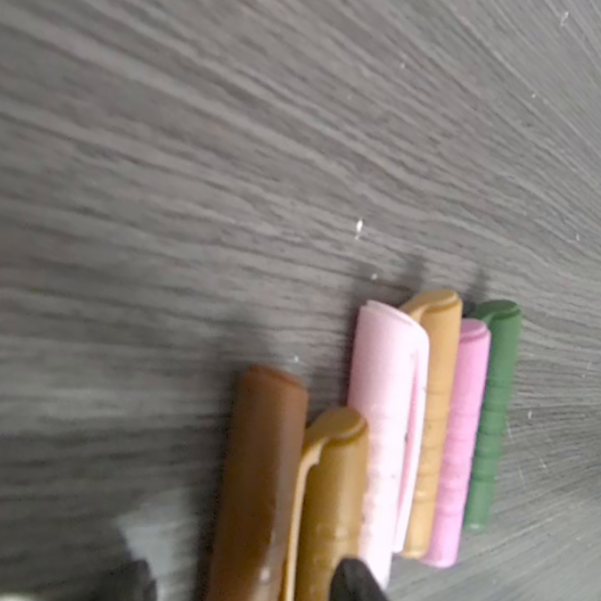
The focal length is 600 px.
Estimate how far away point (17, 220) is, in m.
0.076
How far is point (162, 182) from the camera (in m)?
0.091
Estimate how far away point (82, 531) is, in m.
0.089
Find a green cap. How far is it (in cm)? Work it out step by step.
Location: (498, 312)
Endpoints: (491, 510), (495, 300)
Size in pixels = sqrt((495 - 491)^2 + (510 - 300)^2) = 210 px
Actual size ≈ 5.5 cm
Depth = focal length * actual size / size in pixels = 600 * 5.5 / 210 = 15.7 cm
